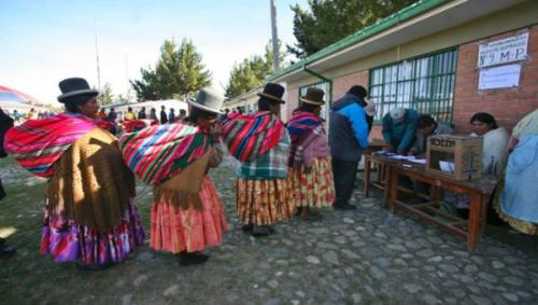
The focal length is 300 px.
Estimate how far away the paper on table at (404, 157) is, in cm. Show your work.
Edges: (390, 156), (414, 158)
True span ≈ 34.0 cm
Span in pixels = √((414 − 390)² + (158 − 156)²) = 24 px
Depth = focal length × true span / span in pixels = 300 × 34.0 / 24 = 425.0 cm
